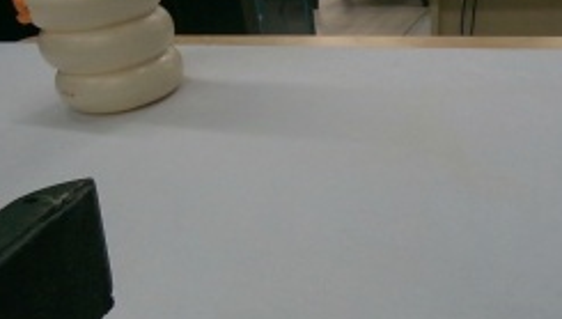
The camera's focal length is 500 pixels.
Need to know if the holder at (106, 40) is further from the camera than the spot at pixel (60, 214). yes
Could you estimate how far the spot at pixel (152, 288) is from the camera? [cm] 21.9 centimetres or so.
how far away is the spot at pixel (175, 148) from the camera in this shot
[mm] 339 millimetres from the camera.
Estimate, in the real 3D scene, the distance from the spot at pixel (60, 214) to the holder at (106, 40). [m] Roughly 0.328 metres in a straight line.
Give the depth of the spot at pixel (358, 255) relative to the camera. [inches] 8.5 inches or so.
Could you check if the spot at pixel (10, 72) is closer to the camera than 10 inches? no
